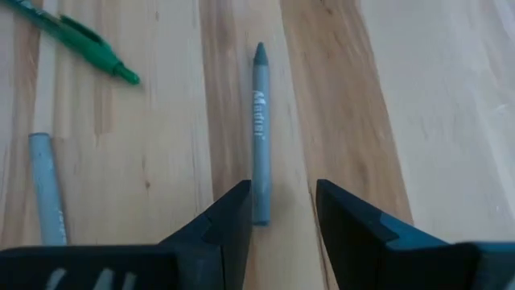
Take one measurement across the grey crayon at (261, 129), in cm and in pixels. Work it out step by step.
Actual size ≈ 8.9 cm
Edge pixels: (261, 42), (261, 225)
Size in the image = 225 - 42 = 183 px
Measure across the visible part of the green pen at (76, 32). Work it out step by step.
Actual size ≈ 1.4 cm
Edge pixels: (67, 46), (82, 24)
Size in the image = √((82 - 67)² + (46 - 24)²) = 27 px
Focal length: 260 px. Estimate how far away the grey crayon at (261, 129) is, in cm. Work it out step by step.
Distance = focal length × actual size / size in the image = 260 × 8.9 / 183 = 12.6 cm
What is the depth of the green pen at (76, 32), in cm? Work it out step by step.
Distance = focal length × actual size / size in the image = 260 × 1.4 / 27 = 13.5 cm
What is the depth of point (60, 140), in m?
0.13
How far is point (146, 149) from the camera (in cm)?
12.4
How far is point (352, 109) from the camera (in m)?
0.13
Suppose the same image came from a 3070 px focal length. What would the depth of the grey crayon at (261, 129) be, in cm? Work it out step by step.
Distance = focal length × actual size / size in the image = 3070 × 8.9 / 183 = 149.3 cm
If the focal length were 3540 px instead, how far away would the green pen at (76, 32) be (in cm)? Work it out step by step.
Distance = focal length × actual size / size in the image = 3540 × 1.4 / 27 = 183.6 cm
